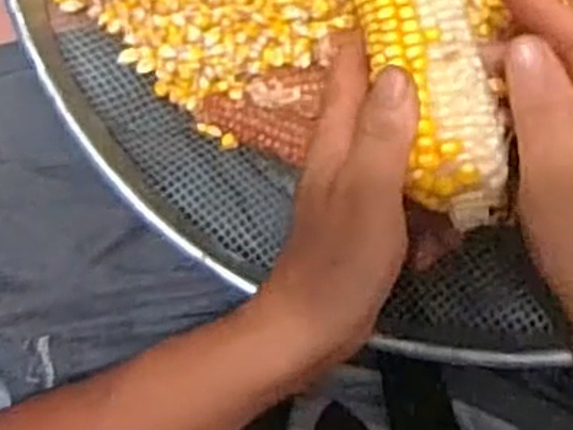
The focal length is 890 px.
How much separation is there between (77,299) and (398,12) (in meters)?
0.24

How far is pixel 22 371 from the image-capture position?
497mm

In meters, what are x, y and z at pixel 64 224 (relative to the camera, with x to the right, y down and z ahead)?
(-0.120, 0.005, 0.480)

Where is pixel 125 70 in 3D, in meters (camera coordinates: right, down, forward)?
(-0.090, -0.080, 0.489)

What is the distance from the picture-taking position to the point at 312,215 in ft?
1.20

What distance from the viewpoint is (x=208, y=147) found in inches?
19.68

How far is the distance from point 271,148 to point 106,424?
17.4cm

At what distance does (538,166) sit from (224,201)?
0.19m

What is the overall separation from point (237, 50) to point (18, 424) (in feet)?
0.71

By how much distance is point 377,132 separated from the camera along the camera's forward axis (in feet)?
1.19

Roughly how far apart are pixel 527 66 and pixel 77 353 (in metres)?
0.28

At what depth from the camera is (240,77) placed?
486mm

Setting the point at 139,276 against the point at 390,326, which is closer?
the point at 390,326

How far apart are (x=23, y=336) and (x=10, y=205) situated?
0.236 feet

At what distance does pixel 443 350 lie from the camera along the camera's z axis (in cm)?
43.6

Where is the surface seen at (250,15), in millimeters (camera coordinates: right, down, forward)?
(-19, -104, 460)

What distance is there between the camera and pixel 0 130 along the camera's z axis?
477 mm

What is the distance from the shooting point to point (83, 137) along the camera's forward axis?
445 mm

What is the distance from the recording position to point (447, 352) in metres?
0.44
